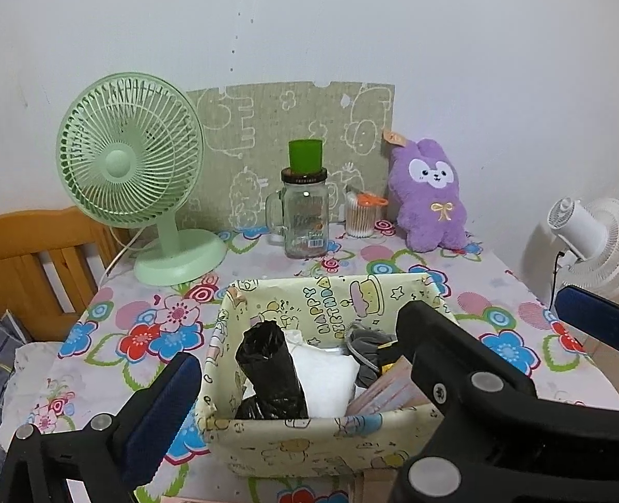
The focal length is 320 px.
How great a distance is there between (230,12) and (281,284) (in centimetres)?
49.7

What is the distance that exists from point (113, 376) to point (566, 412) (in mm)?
404

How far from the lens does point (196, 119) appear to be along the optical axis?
0.35 meters

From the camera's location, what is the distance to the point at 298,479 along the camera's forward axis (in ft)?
0.69

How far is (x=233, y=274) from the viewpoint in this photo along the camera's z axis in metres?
0.49

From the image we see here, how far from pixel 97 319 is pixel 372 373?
0.40m

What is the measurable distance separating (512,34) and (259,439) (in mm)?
824

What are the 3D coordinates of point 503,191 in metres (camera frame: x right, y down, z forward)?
(0.467, -0.152, 0.662)

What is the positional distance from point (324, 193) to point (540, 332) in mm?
379

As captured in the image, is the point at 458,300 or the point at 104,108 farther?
the point at 458,300

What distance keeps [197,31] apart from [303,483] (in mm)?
664

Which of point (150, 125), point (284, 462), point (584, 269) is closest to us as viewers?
point (284, 462)

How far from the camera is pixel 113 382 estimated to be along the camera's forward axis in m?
0.29

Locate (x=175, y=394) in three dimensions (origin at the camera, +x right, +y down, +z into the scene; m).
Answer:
(-0.044, 0.046, 0.090)

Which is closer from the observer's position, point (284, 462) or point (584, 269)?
point (284, 462)

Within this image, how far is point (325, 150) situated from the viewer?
0.59 m

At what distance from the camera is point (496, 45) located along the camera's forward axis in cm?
49.0

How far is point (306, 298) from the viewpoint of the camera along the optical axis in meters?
0.30

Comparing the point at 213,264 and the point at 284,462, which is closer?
the point at 284,462

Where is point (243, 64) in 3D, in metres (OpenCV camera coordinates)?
(-0.123, -0.337, 0.493)

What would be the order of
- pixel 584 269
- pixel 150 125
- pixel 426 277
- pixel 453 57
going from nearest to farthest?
pixel 426 277 < pixel 150 125 < pixel 453 57 < pixel 584 269

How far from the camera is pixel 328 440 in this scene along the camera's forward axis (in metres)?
0.17

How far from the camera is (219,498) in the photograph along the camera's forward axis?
0.635ft
